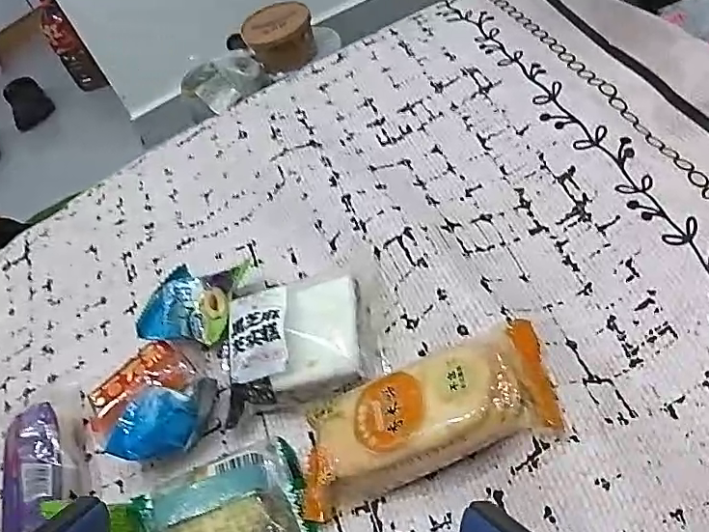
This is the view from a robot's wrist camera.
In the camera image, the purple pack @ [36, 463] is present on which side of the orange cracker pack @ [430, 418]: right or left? left
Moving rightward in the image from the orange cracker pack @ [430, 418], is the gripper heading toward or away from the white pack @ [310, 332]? away from
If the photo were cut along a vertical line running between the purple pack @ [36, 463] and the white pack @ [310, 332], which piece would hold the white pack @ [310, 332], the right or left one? right
